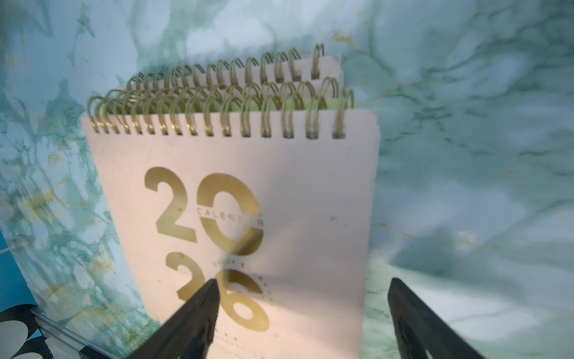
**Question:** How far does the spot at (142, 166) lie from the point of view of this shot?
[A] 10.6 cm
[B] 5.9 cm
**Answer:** [A]

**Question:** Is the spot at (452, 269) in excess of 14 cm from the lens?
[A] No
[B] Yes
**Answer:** [A]

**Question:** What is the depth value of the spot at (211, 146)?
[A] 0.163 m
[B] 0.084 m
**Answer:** [B]

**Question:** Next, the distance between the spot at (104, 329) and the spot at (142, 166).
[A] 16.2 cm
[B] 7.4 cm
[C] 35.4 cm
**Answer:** [C]

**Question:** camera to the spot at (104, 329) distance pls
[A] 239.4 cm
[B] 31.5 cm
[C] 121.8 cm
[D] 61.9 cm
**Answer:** [B]

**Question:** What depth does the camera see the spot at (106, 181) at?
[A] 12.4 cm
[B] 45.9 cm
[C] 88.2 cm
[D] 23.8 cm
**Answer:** [A]

